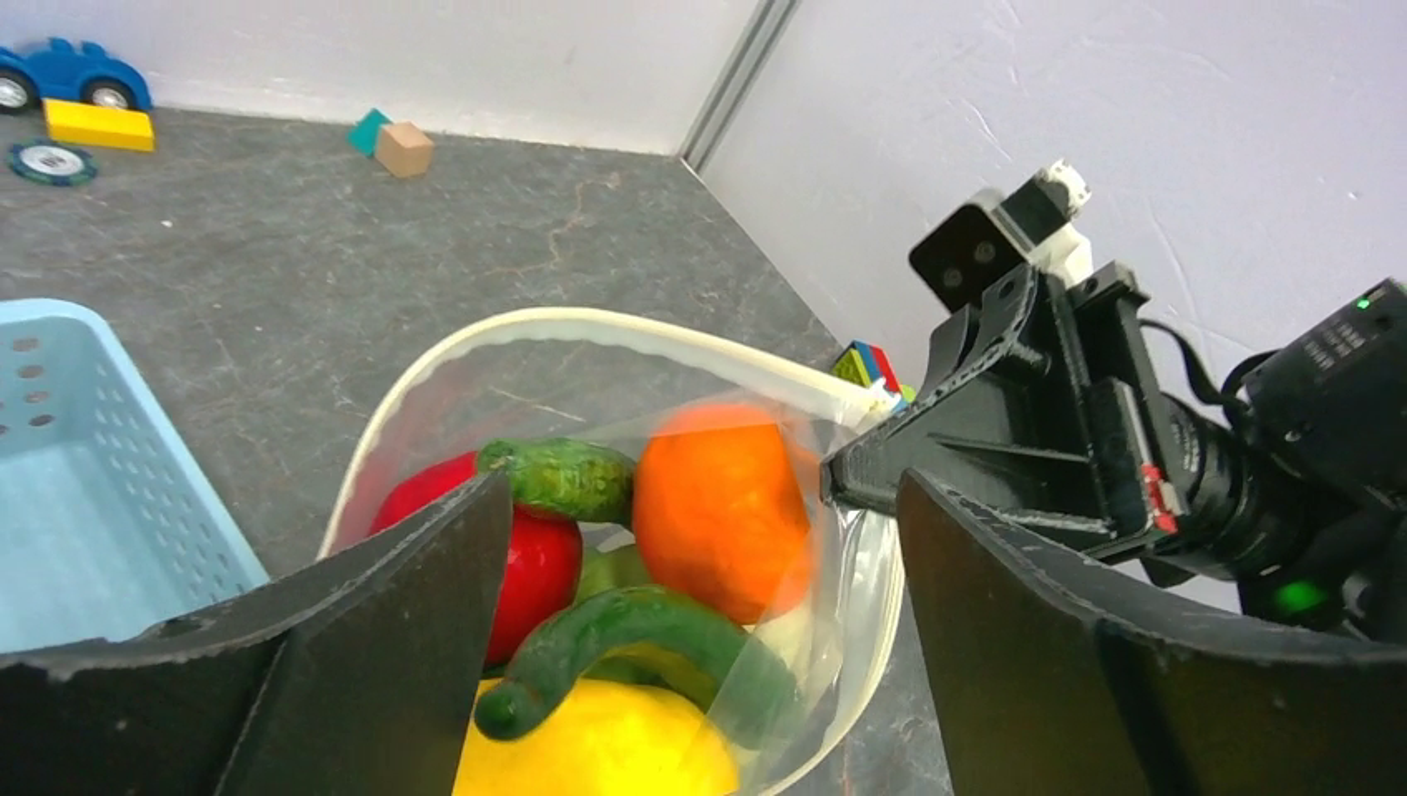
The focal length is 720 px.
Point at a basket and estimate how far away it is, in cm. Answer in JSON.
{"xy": [125, 548], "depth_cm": 31.5}
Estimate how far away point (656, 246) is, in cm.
70.9
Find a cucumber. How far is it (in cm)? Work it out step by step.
Location: (569, 476)
Edges: (479, 458), (631, 492)
Size in the image = √((631 − 479)² + (492 − 458)²) = 156 px
Physical size ≈ 4.6 cm
Depth = focal length × physical size ÷ size in the image = 720 × 4.6 ÷ 156 = 21.2 cm
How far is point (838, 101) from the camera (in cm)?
76.3
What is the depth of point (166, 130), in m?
0.493
